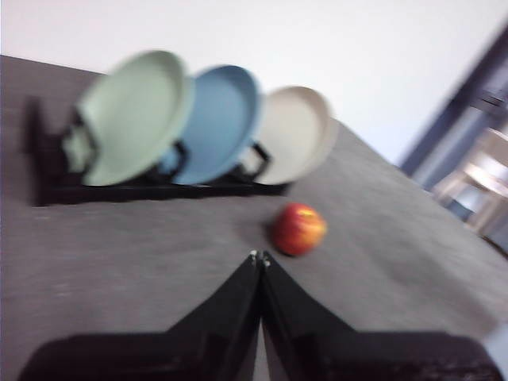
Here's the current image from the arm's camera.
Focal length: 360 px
> Can I get the width of the apple at (299, 228)?
Approximately 0.081m.
> depth from camera for the apple at (299, 228)
Approximately 0.509m.
> For this image, determine the depth of the green plate at (135, 114).
Approximately 0.500m.
